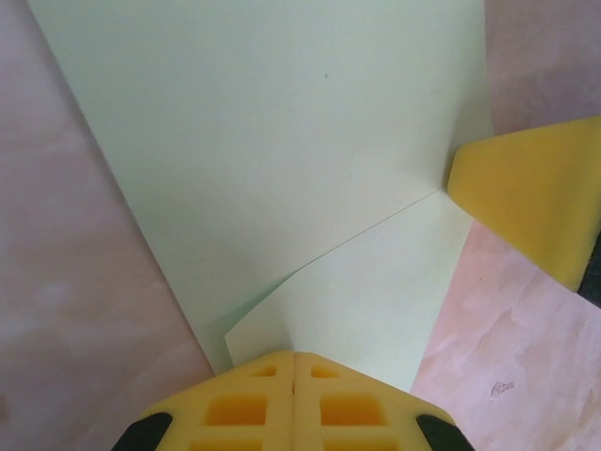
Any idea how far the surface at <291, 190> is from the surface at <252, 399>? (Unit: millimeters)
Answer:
42 millimeters
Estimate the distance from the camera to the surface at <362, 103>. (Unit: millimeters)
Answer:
90 millimeters
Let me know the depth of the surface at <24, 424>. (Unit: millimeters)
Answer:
69 millimeters
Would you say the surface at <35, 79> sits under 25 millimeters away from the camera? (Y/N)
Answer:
N
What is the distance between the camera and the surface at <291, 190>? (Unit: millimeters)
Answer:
85 millimeters
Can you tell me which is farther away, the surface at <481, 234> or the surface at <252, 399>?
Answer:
the surface at <481, 234>
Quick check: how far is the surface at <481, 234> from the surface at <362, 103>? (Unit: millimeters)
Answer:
59 millimeters
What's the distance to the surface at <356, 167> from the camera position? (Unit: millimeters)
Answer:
92 millimeters
